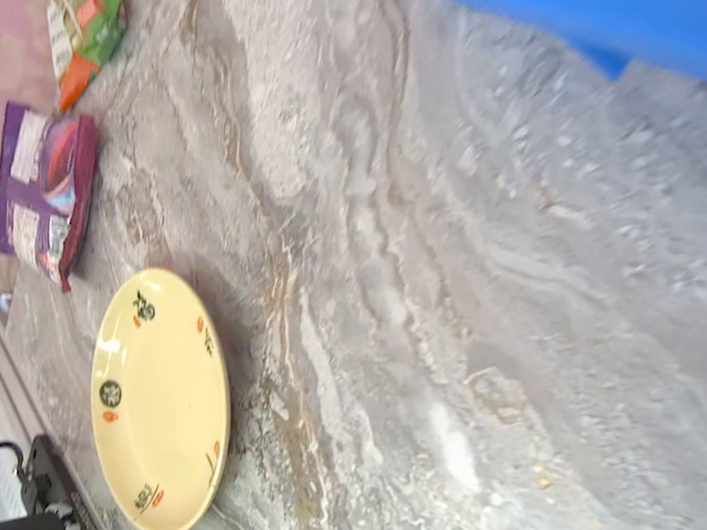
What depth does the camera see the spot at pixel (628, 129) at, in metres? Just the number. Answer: 0.207
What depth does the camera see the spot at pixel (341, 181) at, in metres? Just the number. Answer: 0.277
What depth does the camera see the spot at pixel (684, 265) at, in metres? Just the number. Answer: 0.195
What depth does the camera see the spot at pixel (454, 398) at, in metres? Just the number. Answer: 0.235
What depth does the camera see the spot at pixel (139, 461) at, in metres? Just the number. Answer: 0.361
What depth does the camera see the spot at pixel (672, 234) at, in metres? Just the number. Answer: 0.198
